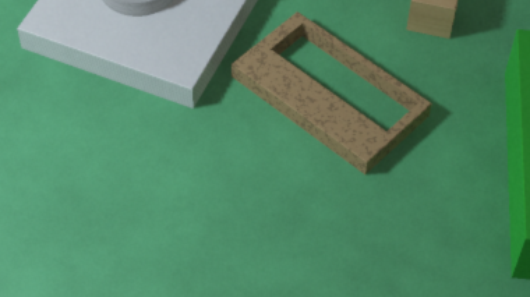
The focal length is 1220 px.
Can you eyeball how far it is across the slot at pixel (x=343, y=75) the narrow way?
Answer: 3.0 centimeters.
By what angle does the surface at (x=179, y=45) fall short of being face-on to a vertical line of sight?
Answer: 0°.
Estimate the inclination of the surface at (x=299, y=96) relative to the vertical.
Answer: 90°.
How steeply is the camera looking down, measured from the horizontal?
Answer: 54°.
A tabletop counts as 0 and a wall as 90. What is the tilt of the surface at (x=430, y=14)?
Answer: 90°.
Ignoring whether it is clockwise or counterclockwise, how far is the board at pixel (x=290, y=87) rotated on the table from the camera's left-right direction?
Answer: 43°.
